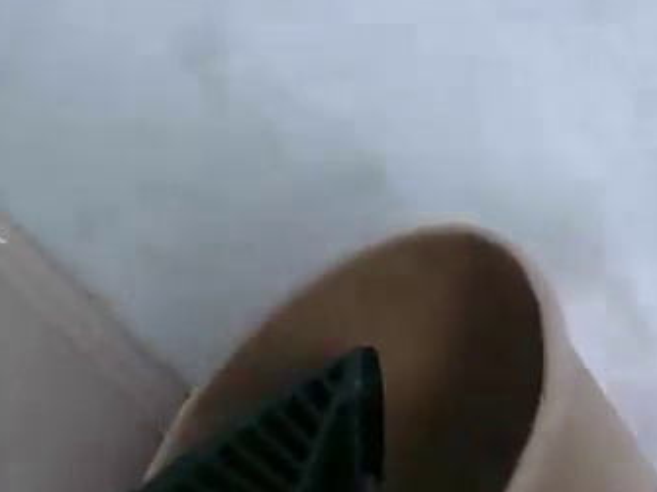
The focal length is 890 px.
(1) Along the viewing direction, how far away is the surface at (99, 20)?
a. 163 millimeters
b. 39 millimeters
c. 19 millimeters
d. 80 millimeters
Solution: a
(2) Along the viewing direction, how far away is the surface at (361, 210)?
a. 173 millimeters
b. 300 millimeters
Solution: a
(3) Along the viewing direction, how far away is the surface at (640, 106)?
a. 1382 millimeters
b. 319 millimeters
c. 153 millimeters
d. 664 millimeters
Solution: c
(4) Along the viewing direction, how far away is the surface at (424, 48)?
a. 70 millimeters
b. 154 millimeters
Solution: b
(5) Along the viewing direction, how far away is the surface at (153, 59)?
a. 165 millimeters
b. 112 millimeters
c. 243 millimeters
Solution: a
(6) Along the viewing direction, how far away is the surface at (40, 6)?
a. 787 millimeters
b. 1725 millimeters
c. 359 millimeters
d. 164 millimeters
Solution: d
